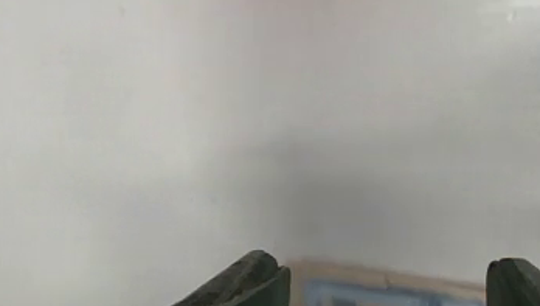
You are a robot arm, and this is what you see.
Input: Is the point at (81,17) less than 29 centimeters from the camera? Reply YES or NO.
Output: NO
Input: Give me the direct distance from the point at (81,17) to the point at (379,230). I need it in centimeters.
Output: 21.8 centimeters
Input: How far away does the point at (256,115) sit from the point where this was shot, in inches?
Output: 11.7 inches
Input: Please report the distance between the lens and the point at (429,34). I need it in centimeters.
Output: 22.5 centimeters
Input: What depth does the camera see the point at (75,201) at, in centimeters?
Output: 43.6 centimeters
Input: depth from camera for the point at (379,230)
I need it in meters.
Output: 0.258 meters
